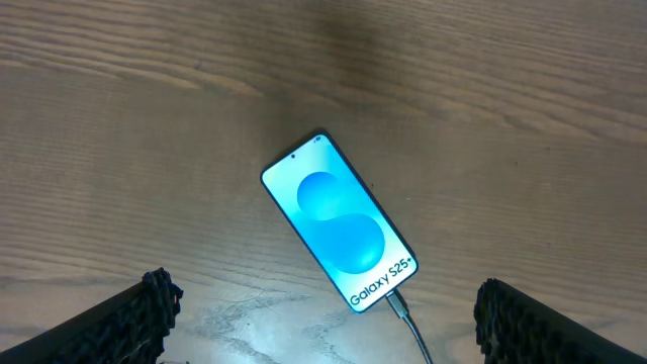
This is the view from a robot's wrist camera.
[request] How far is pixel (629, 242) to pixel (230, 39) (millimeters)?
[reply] As the crow flies, pixel (629, 242) to pixel (230, 39) is 444 mm.
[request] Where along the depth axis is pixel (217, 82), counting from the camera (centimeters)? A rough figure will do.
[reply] Seen from the camera, pixel (217, 82) lies at a depth of 31 cm.
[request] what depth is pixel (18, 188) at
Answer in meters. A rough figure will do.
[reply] Pixel (18, 188) sits 0.29 m from the camera.
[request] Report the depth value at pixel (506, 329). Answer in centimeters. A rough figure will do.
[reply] In camera coordinates, pixel (506, 329) has a depth of 8 cm.
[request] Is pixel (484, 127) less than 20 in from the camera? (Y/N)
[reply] Y
